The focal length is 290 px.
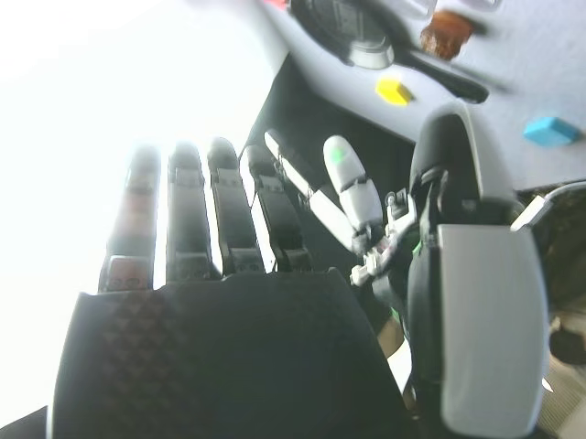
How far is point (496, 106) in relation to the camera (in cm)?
37.8

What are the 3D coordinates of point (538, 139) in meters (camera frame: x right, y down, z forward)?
(0.324, -0.128, 0.370)

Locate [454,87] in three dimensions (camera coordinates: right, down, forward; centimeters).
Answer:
(20.6, -19.1, 36.5)

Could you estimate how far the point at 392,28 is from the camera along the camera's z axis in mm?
337

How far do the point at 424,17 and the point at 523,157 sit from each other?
313mm

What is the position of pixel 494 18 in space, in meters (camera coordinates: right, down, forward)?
(0.183, -0.198, 0.250)

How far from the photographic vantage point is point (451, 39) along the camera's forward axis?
0.925 feet

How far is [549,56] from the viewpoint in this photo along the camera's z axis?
0.830 ft

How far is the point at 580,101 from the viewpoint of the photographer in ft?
0.92

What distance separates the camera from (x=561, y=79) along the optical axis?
27.0cm

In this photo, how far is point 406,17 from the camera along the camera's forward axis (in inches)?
12.26

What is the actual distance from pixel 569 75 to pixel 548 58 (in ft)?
0.09

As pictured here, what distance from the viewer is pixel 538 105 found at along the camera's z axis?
0.33m

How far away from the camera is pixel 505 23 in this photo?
248 millimetres

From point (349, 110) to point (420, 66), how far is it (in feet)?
1.17
